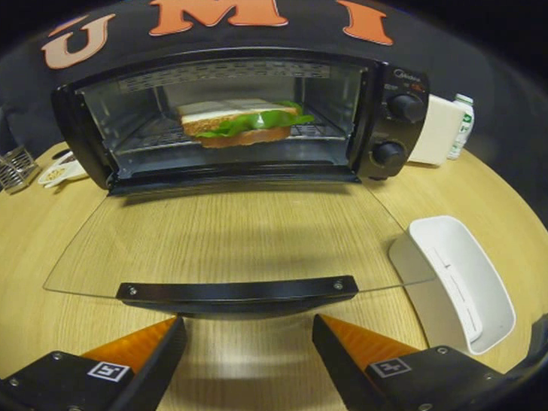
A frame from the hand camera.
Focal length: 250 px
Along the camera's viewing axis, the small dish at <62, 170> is 35cm out.
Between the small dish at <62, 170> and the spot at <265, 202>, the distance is 41cm.
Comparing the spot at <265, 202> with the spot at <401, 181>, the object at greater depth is the spot at <401, 181>.
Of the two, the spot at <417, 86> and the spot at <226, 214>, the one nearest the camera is the spot at <417, 86>.
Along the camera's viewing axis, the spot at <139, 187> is 26cm out.
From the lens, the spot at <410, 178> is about 36cm away.
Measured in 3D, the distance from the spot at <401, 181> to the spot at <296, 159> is 18cm.
